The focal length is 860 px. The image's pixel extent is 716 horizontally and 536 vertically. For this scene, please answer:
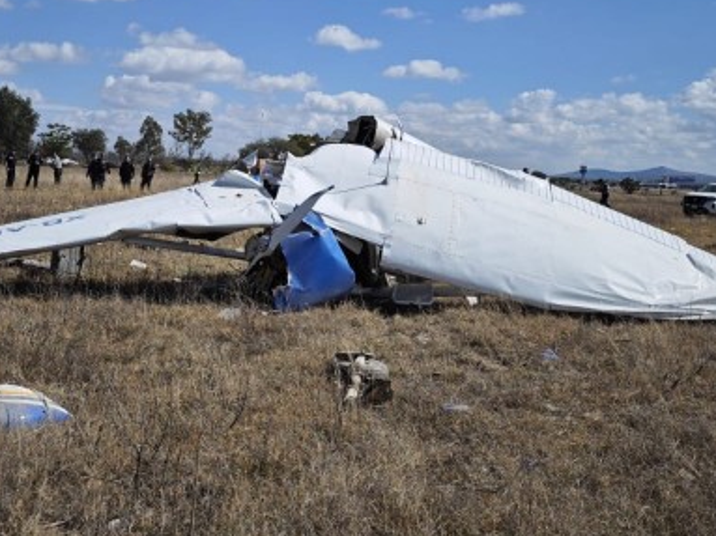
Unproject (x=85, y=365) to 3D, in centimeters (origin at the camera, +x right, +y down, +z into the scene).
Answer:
(-174, 61, 538)

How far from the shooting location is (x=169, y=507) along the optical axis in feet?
11.2

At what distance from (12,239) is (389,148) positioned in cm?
381

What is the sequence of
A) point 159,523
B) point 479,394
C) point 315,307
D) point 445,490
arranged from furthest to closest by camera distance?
point 315,307 → point 479,394 → point 445,490 → point 159,523

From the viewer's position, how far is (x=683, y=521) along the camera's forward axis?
378 centimetres

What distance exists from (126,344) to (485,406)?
8.30ft

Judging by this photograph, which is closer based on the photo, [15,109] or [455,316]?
[455,316]

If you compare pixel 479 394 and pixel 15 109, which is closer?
pixel 479 394

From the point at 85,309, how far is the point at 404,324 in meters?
2.82

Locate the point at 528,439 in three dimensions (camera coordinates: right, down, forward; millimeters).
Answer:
(889, 901, 4813)

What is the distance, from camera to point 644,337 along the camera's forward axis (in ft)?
25.7

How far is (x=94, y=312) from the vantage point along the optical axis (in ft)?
23.0

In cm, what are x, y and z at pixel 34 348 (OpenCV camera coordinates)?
(-211, 52, 548)

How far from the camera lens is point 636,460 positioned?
15.2ft

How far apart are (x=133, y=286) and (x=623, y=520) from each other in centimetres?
608

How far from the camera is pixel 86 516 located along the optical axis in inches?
128

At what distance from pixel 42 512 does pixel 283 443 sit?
1.26 meters

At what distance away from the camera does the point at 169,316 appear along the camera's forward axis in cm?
722

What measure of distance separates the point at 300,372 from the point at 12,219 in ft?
33.8

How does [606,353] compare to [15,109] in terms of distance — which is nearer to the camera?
[606,353]

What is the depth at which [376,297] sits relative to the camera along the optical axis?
28.6 ft

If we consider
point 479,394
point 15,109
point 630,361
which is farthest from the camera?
point 15,109

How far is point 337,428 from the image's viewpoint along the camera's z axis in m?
4.55
